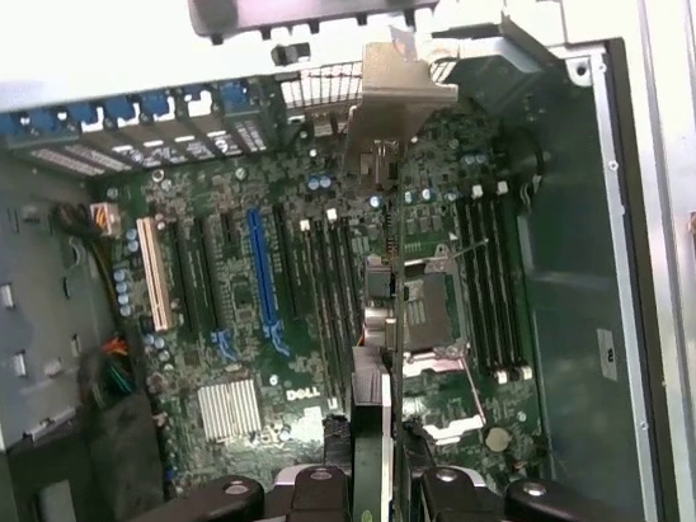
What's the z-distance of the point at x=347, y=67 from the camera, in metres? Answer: The depth is 0.291 metres.
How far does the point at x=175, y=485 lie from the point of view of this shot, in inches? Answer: Depth: 15.5 inches.
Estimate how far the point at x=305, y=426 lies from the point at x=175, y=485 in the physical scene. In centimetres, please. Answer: About 11.5 centimetres.
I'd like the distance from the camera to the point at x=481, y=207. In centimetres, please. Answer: That's 40.0 centimetres.
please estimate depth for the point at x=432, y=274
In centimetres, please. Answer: About 40.0 centimetres.
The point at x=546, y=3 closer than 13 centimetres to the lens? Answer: Nope
